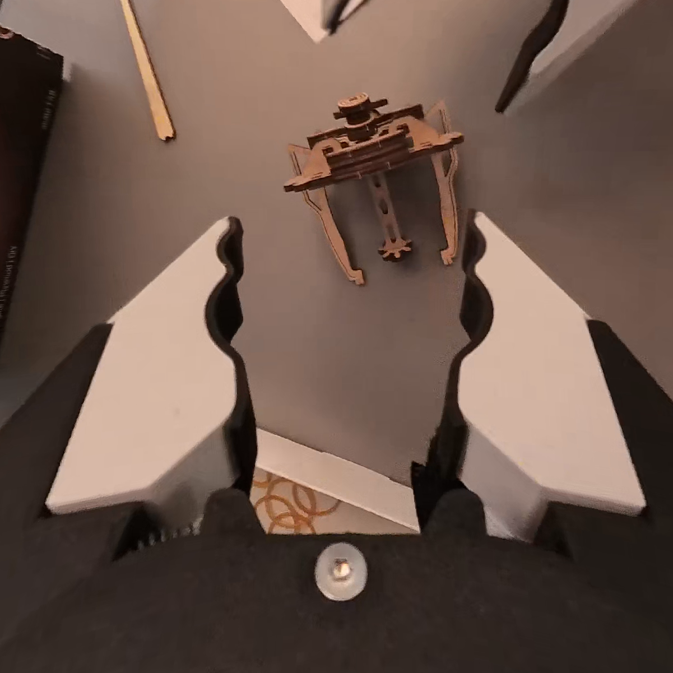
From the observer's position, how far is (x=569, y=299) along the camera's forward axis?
0.306 feet

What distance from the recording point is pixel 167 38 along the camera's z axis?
22.9cm

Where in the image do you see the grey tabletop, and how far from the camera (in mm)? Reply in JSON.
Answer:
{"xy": [662, 243], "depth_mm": 201}

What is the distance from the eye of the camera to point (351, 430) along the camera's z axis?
25.6 cm

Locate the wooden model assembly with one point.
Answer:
(374, 179)

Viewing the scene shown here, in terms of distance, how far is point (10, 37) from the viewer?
20.9 cm

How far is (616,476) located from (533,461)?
1.1cm

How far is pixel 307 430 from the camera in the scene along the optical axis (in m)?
0.261

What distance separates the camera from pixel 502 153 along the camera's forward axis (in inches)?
8.14

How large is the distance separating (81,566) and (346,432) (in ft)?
0.655

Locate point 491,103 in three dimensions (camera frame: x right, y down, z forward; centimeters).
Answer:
(7.7, -11.5, 20.2)

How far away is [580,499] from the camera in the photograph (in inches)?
2.53

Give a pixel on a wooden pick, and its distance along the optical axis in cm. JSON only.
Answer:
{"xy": [143, 54], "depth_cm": 23.0}

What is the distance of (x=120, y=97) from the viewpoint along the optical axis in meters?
0.242

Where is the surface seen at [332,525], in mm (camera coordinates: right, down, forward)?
(0, 98, 269)
